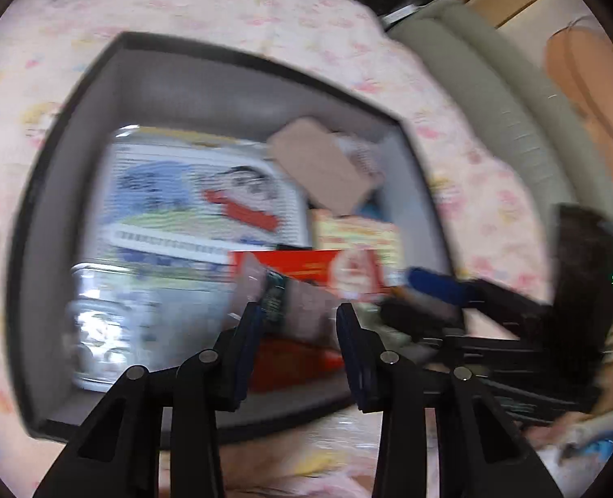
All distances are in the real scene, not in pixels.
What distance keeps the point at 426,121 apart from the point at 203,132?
48.5 centimetres

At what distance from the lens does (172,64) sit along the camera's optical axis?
130 mm

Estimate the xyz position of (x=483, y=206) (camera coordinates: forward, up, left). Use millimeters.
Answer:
(411, 86, -360)

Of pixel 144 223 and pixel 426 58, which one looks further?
pixel 426 58

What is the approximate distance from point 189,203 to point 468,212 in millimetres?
469

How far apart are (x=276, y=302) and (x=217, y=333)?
0.040 m

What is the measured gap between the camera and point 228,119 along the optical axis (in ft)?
0.663

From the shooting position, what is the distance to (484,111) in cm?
61.6

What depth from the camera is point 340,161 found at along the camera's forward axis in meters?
0.227

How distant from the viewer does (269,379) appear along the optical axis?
0.132 meters

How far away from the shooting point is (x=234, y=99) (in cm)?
18.3

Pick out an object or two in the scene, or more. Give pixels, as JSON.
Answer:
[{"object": "dark box", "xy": [75, 99]}, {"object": "clear-wrapped packet", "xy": [295, 302]}]

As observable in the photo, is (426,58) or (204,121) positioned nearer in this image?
(204,121)

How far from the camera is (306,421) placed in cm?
9.7

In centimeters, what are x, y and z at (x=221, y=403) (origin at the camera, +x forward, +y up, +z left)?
(6.3, -4.8, 2.6)

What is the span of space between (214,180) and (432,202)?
0.652 ft

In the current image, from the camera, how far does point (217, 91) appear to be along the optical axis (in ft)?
0.558

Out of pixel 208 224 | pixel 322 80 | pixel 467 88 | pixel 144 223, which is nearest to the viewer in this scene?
pixel 144 223
